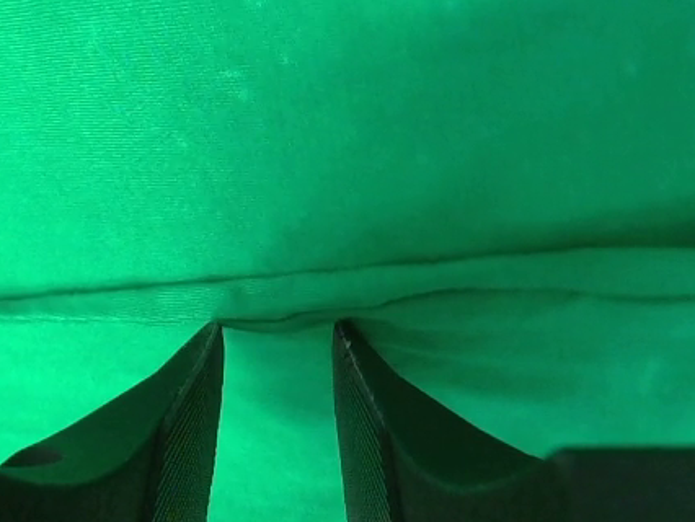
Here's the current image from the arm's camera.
<question>What's the range from the camera to the spot at pixel (477, 287)?</question>
<answer>12.7 cm or so.</answer>
<question>how far away is the spot at pixel (61, 43) from the camera in this shot</question>
<answer>Estimated at 12.1 cm.</answer>
<question>Does the spot at pixel (514, 44) sit beyond the 6.5 cm mark from the camera?</question>
<answer>Yep</answer>
